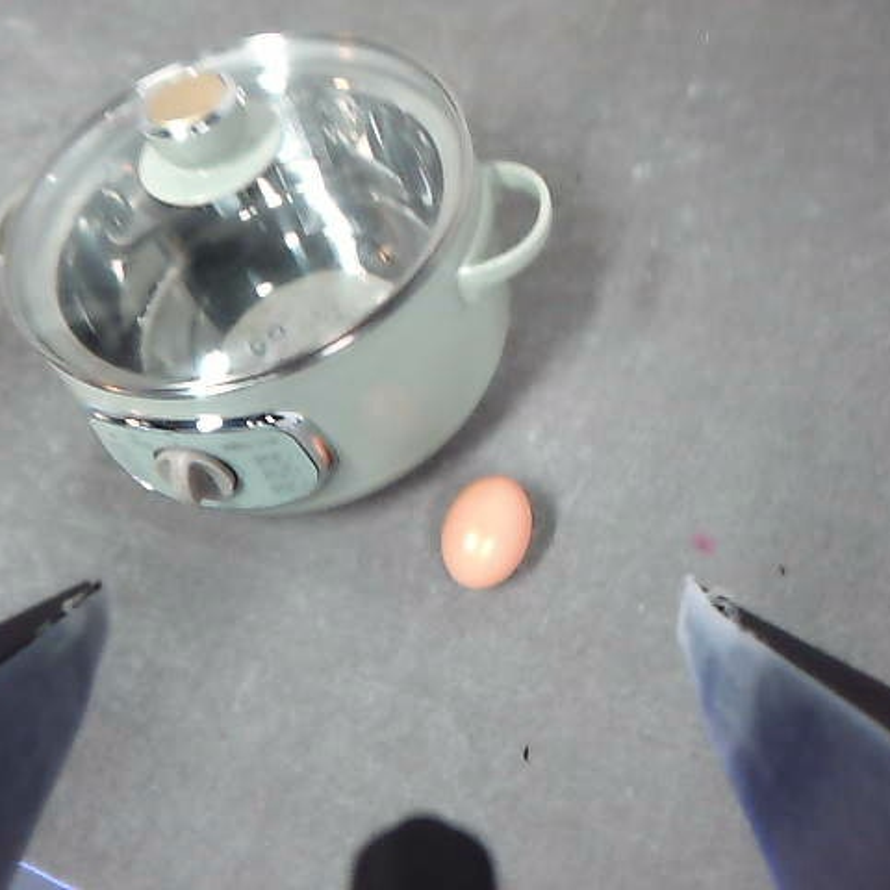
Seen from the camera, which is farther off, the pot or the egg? The pot.
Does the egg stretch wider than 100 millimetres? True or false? False.
